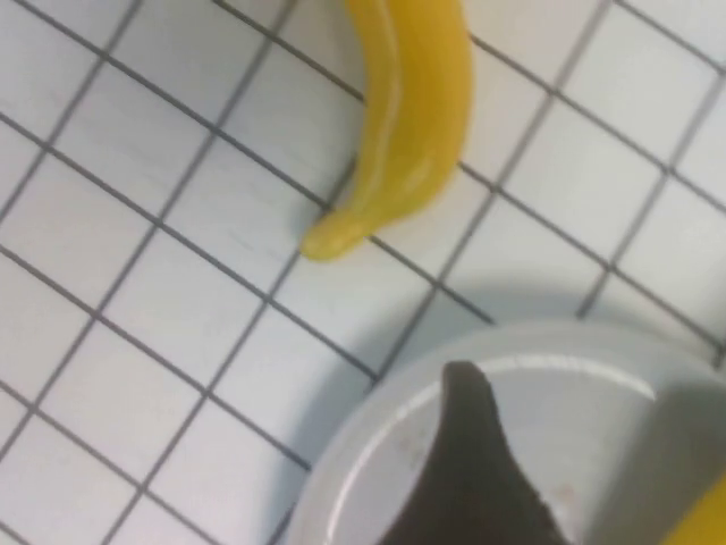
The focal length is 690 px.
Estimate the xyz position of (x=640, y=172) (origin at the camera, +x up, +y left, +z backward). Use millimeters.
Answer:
(42, -101, -251)

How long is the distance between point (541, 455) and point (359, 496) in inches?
2.64

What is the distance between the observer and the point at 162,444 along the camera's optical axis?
252 mm

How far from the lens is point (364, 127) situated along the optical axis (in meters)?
0.238

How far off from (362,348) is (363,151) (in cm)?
7.1

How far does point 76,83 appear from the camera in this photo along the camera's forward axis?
10.14 inches

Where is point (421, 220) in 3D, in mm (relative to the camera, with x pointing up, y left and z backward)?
(24, -22, -252)

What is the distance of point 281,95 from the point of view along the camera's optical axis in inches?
10.03

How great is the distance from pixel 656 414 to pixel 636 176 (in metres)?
0.086

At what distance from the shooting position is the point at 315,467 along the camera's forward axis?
0.237 metres

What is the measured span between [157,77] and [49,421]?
0.132m

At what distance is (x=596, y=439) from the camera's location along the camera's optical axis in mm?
248

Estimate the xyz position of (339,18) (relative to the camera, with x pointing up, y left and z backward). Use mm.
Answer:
(99, 8, -254)

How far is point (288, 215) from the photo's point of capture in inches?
9.99

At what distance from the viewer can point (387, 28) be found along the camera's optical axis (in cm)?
22.8

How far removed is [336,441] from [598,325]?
0.099 m

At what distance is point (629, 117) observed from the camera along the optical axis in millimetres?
252

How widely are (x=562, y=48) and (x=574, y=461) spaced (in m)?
0.149
